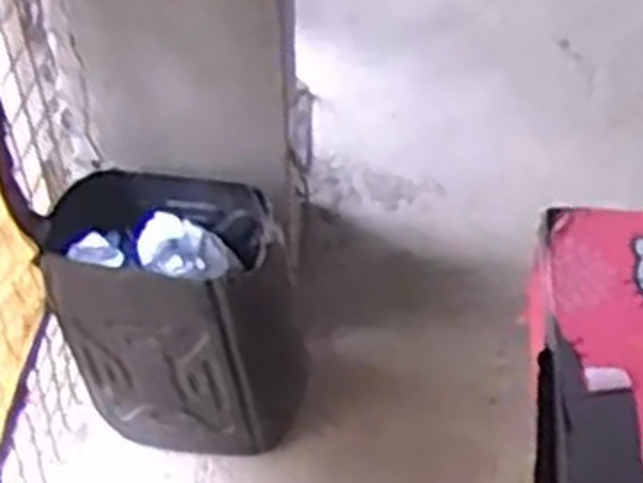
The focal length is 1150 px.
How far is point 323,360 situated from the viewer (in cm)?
181.4

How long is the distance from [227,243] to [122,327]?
21.5 centimetres

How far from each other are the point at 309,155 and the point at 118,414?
74.8 centimetres

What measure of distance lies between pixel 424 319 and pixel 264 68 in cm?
56.0

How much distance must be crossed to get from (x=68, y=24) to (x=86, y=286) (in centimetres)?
34.6

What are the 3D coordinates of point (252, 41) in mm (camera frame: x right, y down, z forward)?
(-88, -254, 1495)

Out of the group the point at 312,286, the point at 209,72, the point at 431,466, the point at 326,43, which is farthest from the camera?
the point at 326,43

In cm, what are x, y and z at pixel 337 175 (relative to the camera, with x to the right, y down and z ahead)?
(3.1, -12.4, 218.4)

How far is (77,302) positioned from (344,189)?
0.73 m

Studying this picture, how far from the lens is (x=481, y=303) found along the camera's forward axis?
191.0 cm

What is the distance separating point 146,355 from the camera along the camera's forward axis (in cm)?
158.9

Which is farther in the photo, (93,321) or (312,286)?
(312,286)

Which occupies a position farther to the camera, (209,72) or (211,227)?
(211,227)

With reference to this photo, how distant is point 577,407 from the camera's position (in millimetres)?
644

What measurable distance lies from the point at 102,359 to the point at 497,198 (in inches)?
31.18

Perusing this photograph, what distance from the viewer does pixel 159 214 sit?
164.3 centimetres

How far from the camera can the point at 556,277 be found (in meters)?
0.72

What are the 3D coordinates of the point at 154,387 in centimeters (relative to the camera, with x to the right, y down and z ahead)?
(-23.1, 20.3, 162.3)

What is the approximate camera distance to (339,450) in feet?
5.65

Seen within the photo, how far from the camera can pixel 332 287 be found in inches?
76.93

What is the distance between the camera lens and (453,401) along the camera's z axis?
1766 mm

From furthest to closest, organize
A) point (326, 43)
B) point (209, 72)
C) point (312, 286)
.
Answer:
1. point (326, 43)
2. point (312, 286)
3. point (209, 72)

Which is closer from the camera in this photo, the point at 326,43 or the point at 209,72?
the point at 209,72
